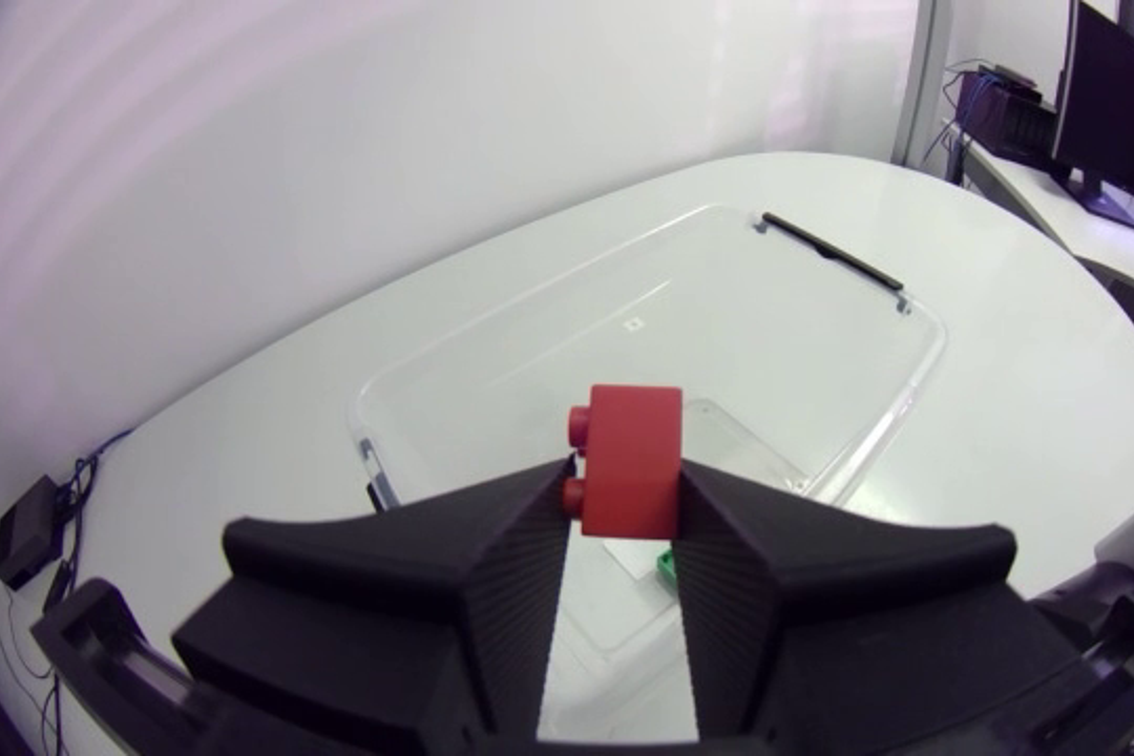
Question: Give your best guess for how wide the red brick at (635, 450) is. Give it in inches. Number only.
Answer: 0.9

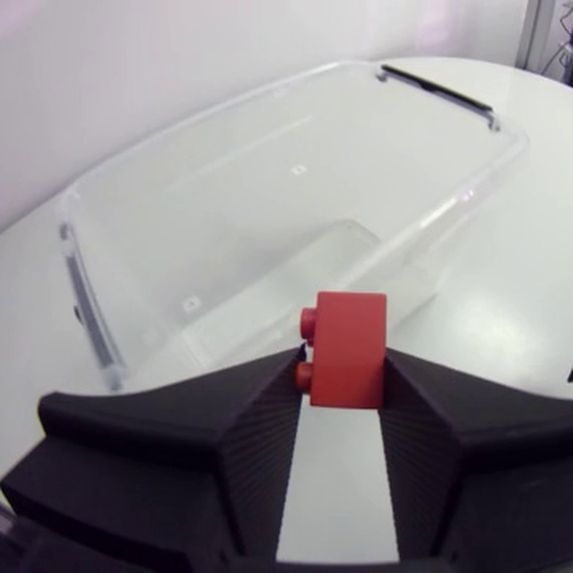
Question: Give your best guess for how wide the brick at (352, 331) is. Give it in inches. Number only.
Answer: 0.8

